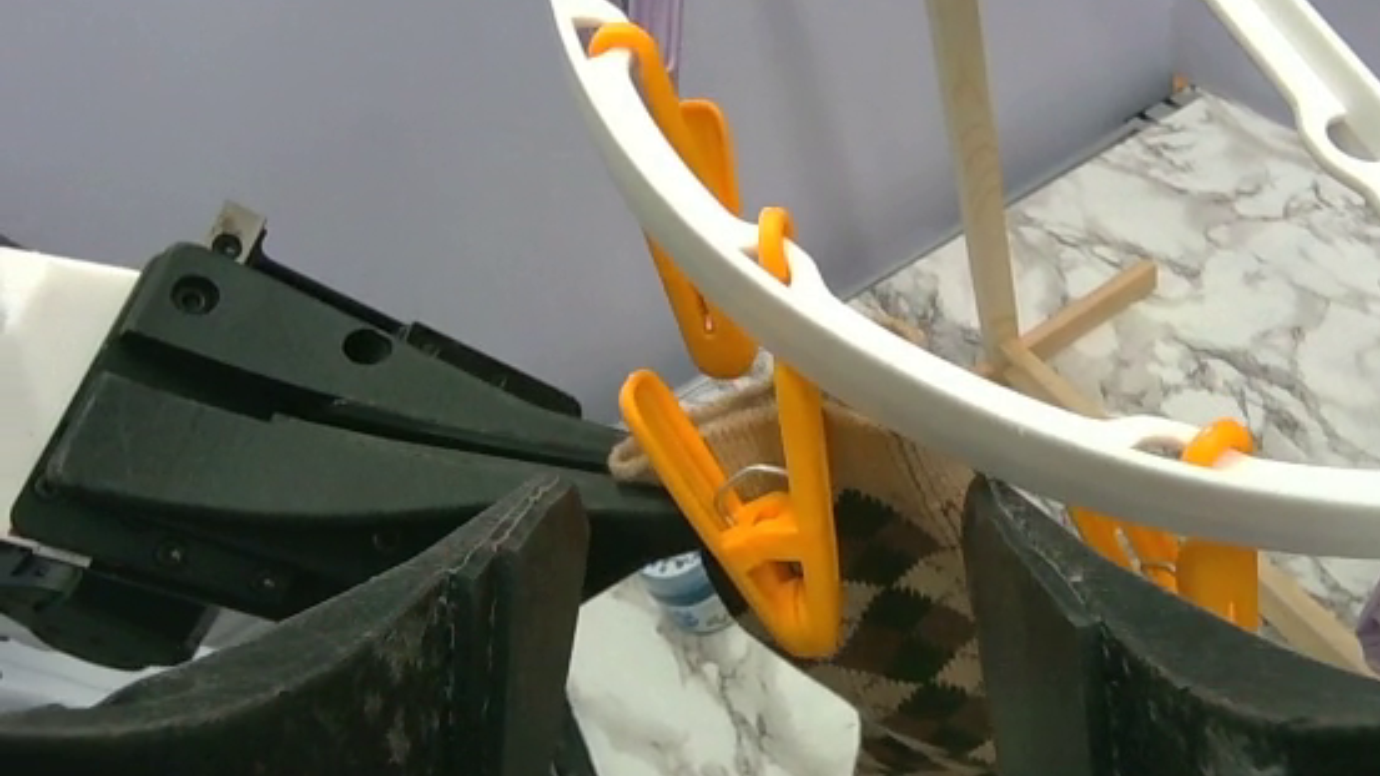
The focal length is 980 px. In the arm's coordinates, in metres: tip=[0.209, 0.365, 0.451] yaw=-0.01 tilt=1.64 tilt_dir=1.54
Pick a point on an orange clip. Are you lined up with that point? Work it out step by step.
Orange clip: pixel (724, 353)
Where the gripper would land if lowered straight down: (788, 547)
Offset right in the picture ≈ -0.017 m
Offset up in the picture ≈ 0.058 m
Picture right, in the arm's axes = (cos(yaw), sin(yaw)) = (cos(-0.01), sin(-0.01)) = (1.000, -0.010)
Picture up, in the arm's axes = (-sin(yaw), cos(yaw)) = (0.010, 1.000)
Move = offset right × picture right + offset up × picture up = -0.017 × (1.000, -0.010) + 0.058 × (0.010, 1.000) = (-0.016, 0.058) m
New position = tip + move = (0.209, 0.365) + (-0.016, 0.058) = (0.193, 0.423) m
Length of the move = √((-0.016)² + 0.058²) = 0.060 m
Lined up (within 0.02 m)? 0.060 ≥ 0.02, so no
